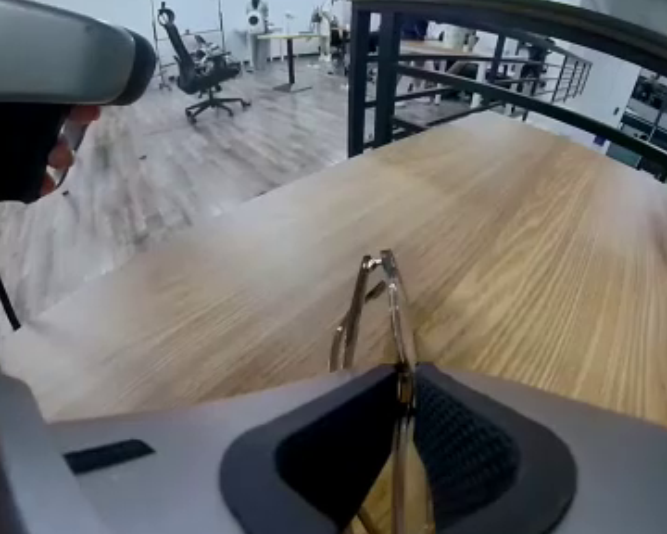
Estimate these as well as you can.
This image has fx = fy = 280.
camera distance: the surface at (x=206, y=134) less than the surface at (x=349, y=310)? Answer: No
How far are the surface at (x=276, y=349) and the surface at (x=460, y=466) from each other? Answer: Approximately 112 millimeters
If I'm looking through this camera, how far away is the surface at (x=276, y=349)? Answer: Approximately 161 millimeters
What's the distance from my viewpoint to the surface at (x=232, y=108)? Answer: Approximately 2804 millimeters
What is the direct line distance between the surface at (x=584, y=356) and the surface at (x=232, y=108)? Answer: Approximately 3451 millimeters
Ranking the surface at (x=584, y=356) and the surface at (x=456, y=0) by distance from the camera, which comes out farther? Answer: The surface at (x=456, y=0)
